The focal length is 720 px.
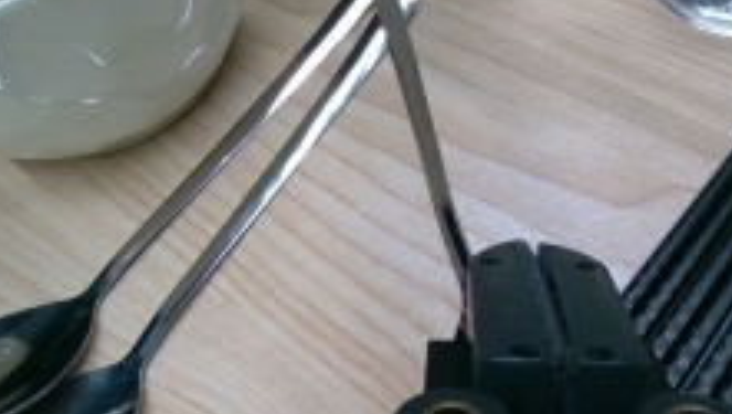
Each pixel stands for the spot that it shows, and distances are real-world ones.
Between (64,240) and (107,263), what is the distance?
1.8cm

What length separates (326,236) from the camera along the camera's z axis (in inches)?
7.27

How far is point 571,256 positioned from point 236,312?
0.091m

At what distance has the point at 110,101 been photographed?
0.198 metres

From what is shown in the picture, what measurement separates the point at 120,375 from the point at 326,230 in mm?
59

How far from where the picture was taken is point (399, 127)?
7.84 inches

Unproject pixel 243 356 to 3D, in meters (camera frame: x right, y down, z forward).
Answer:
(-0.028, 0.035, 0.171)

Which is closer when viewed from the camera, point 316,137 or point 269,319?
point 269,319

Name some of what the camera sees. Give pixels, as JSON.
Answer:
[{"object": "slim metal utensil", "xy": [402, 84]}]

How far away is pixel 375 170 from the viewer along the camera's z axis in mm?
193

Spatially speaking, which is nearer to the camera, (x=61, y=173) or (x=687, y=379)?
(x=687, y=379)

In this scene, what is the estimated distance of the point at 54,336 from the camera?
7.23 inches

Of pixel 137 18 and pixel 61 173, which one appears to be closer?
pixel 137 18

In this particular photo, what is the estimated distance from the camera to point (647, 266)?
0.490 ft

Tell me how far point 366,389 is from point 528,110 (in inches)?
3.34

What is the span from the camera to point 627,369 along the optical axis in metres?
0.076

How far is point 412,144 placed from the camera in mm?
195

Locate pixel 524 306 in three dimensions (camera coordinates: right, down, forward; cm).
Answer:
(2.1, 1.3, 9.3)
